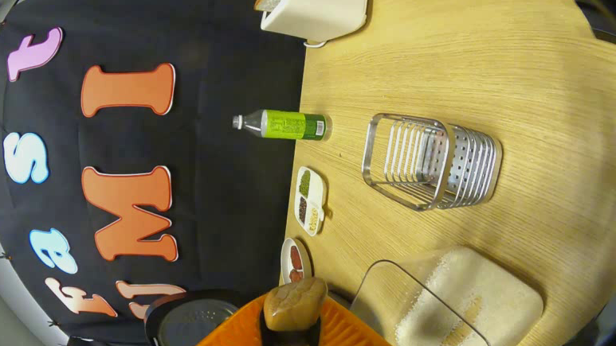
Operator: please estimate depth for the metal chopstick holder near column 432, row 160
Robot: 26.0 centimeters.
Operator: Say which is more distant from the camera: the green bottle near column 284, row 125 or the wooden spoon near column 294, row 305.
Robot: The green bottle.
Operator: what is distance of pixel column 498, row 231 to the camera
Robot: 19.4 centimeters.
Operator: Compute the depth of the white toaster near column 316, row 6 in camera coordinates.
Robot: 33.9 centimeters.
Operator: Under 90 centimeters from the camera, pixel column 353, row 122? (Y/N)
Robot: Y.
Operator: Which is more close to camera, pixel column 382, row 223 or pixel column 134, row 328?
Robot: Pixel column 382, row 223.
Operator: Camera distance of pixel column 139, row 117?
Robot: 61.3 centimeters.
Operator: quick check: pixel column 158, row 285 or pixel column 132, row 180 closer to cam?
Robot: Pixel column 132, row 180.
